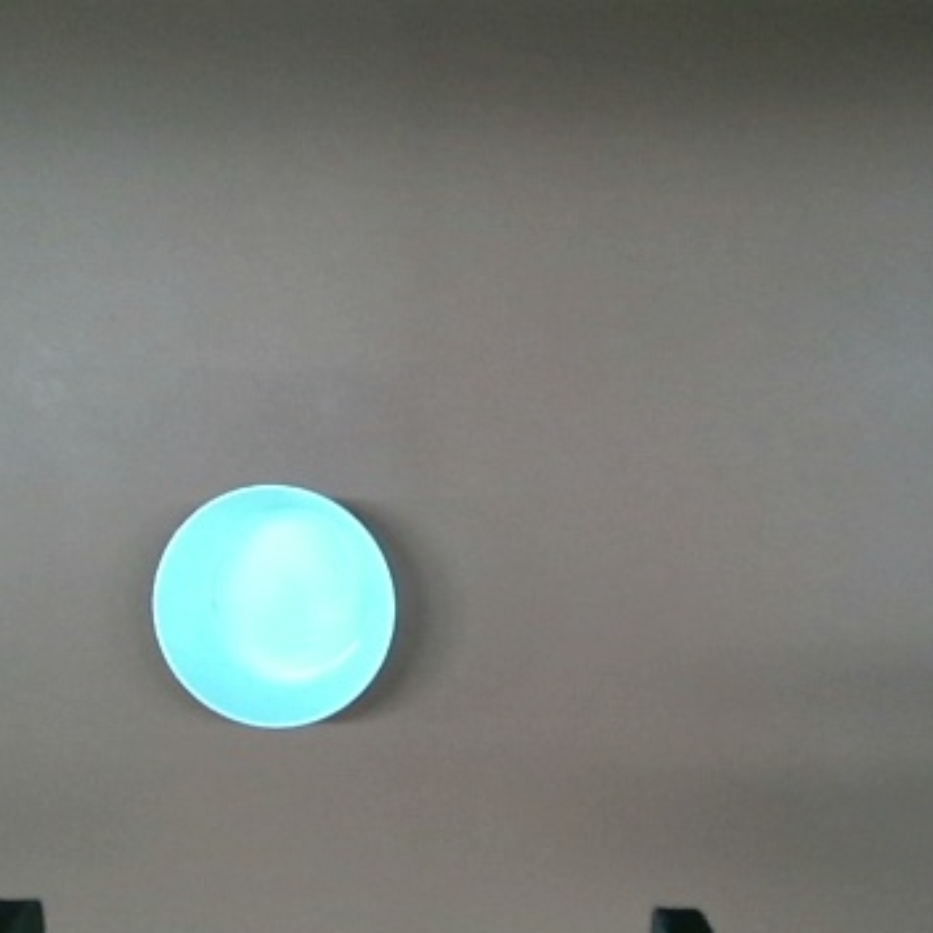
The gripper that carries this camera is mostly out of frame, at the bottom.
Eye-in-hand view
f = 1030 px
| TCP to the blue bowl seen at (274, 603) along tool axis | 381 millimeters |
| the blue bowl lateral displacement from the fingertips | left by 65 millimeters |
